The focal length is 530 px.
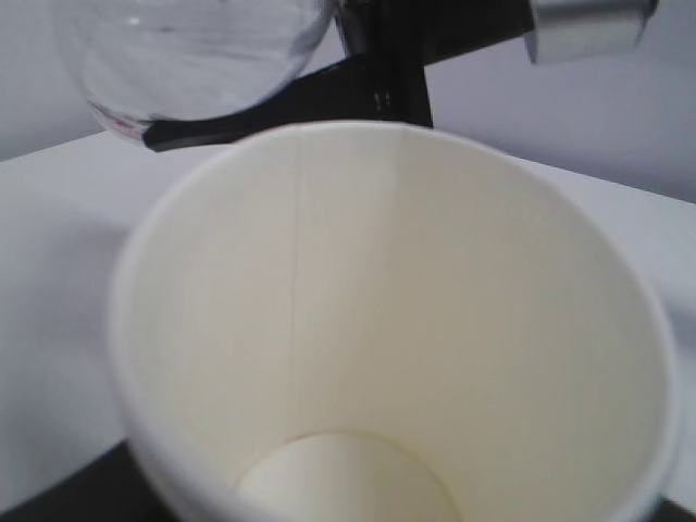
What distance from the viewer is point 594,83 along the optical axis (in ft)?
1.768

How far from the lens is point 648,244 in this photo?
1.424ft

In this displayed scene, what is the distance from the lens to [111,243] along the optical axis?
1.068 feet

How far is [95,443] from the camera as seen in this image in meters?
0.201

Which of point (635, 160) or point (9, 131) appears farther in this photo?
point (635, 160)

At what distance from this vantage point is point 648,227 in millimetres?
463

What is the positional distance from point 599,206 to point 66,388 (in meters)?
0.454

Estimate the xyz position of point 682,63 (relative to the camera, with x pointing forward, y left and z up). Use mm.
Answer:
(499, -309, 166)

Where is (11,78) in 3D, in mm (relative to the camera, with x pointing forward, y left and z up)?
(403, 252, 123)

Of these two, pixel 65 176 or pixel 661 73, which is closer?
pixel 65 176

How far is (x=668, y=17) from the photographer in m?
0.489

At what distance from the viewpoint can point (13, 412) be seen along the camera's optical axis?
0.686 ft

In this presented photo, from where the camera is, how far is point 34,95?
42.5 cm

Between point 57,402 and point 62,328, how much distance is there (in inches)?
1.89

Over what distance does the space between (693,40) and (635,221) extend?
6.90 inches

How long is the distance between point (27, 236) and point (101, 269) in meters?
0.058

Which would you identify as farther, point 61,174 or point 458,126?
point 458,126
